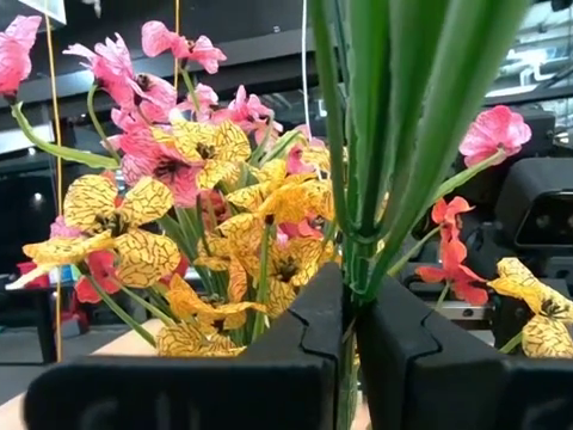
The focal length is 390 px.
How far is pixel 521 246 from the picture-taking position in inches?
9.10

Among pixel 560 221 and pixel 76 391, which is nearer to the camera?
pixel 76 391

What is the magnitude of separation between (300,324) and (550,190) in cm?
20.0

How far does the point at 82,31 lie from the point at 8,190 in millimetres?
1682

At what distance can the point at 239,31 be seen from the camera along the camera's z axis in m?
2.96

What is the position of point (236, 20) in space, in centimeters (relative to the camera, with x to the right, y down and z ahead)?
(-37.4, -147.4, 295.9)

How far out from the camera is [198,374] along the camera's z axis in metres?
0.04

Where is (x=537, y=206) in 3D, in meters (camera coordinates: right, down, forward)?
(0.143, -0.005, 0.211)

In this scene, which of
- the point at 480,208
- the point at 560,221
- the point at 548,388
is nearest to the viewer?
the point at 548,388

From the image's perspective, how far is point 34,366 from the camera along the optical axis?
3.09 meters

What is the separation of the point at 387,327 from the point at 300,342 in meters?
0.02

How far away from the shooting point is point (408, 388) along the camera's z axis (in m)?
0.06

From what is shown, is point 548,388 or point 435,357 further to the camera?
point 435,357

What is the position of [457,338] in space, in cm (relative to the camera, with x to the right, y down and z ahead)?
(2.9, 2.1, 6.3)

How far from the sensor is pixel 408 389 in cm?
6.1

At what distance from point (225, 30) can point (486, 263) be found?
3.18 meters

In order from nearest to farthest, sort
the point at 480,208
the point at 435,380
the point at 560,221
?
the point at 435,380
the point at 560,221
the point at 480,208

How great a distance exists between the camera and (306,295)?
8.4cm

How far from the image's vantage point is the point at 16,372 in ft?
9.90

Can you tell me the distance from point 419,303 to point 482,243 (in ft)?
0.70

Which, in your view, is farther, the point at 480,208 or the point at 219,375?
the point at 480,208

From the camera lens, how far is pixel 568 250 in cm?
22.6
